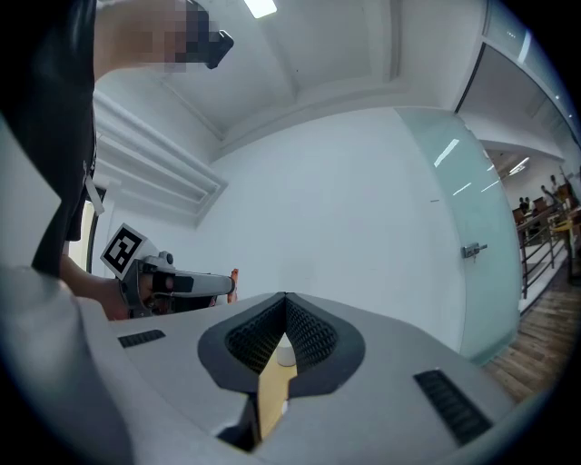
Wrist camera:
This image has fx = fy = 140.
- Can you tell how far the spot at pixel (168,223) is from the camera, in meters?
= 1.175
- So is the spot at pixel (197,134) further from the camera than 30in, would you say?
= Yes
